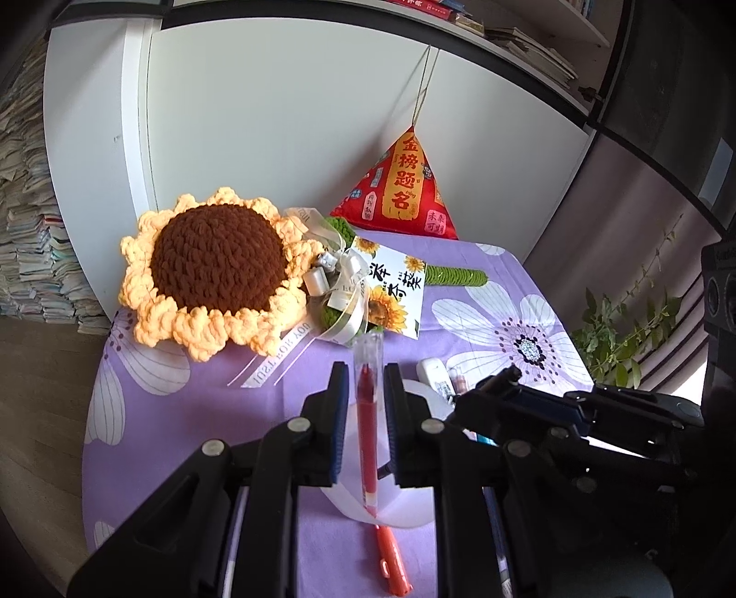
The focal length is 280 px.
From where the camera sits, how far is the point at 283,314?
23.1 cm

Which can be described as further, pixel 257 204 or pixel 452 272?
pixel 452 272

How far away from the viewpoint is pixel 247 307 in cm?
21.2

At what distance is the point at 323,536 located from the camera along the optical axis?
142 mm

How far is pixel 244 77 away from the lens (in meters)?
0.33

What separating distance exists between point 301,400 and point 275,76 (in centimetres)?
48.5

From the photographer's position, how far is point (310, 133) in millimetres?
442

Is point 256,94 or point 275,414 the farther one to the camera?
point 256,94

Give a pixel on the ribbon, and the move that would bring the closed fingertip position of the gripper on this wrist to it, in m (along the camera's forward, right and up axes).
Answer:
[280, 354], offset (0.085, -0.071, -0.009)

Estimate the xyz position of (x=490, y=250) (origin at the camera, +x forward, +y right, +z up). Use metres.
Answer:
(0.450, 0.207, 0.085)

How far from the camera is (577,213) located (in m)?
0.67

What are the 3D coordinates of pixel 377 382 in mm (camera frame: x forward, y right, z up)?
(119, 4, -36)

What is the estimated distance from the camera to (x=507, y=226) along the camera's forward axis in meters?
0.72

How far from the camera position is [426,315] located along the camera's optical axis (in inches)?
12.23

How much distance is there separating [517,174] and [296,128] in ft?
1.74

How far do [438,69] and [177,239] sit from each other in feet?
1.68

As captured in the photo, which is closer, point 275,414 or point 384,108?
point 275,414

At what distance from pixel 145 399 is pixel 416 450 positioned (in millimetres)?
225
